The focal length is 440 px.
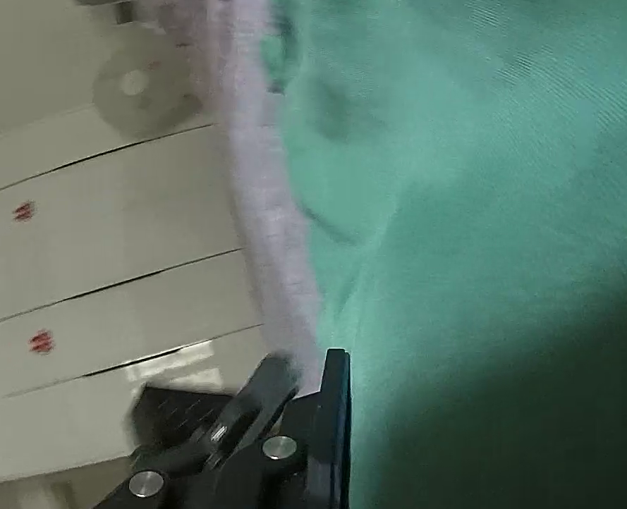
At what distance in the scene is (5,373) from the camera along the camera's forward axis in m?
1.665

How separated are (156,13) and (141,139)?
1053 millimetres

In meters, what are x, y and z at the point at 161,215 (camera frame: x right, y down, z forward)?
(-0.789, -0.199, 2.150)

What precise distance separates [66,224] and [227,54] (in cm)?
184.3

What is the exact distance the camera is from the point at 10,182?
2.019 meters

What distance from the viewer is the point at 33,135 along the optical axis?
2.132m

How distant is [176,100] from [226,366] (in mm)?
1398

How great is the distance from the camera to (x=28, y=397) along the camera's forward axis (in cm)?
165.3

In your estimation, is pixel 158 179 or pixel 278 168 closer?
pixel 278 168

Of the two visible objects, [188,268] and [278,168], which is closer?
[278,168]

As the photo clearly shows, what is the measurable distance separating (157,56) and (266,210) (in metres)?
1.946

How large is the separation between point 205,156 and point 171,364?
1.135 meters

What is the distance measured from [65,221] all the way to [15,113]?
74.3 centimetres

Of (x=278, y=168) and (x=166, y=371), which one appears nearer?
(x=278, y=168)

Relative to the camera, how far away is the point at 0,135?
2.029m

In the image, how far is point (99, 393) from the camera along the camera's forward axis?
175.9 cm

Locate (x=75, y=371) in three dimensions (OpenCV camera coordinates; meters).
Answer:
(-1.132, 0.540, 1.766)

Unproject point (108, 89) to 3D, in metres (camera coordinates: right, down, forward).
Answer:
(-1.099, -0.856, 1.991)

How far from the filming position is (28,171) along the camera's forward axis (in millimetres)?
2064

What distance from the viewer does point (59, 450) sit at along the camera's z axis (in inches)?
63.16

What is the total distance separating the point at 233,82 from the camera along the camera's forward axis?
0.592m
